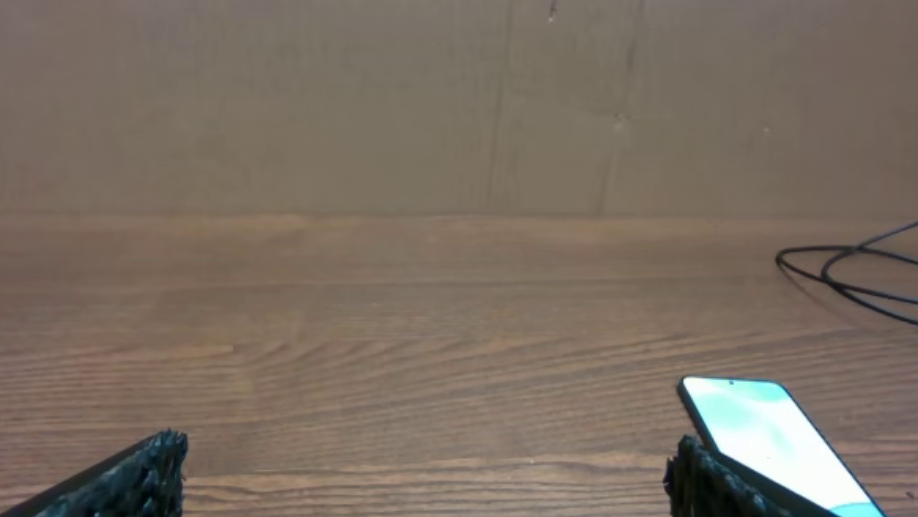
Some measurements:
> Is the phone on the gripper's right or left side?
right
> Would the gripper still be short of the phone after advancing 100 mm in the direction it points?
yes
